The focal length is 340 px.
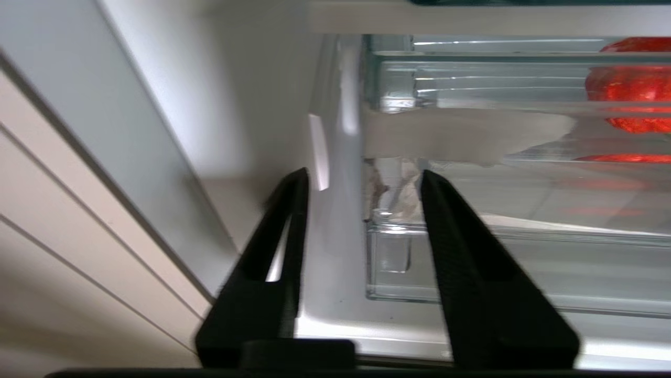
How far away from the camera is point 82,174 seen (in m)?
0.152

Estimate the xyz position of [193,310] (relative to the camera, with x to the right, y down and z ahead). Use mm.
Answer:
(-116, 98, 280)

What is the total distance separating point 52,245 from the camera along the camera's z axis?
21.5 cm

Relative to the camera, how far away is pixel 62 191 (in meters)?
0.166

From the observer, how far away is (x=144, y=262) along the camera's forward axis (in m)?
0.220

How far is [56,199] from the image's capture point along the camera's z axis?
0.172m

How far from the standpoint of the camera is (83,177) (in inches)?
6.05

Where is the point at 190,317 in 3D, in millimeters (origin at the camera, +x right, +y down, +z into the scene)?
(-124, 109, 295)

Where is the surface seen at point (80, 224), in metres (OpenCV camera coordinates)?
(-0.141, 0.019, 0.190)

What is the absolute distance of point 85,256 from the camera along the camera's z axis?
0.730 feet

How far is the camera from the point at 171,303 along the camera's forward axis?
0.273 m

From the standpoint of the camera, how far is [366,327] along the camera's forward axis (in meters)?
0.203
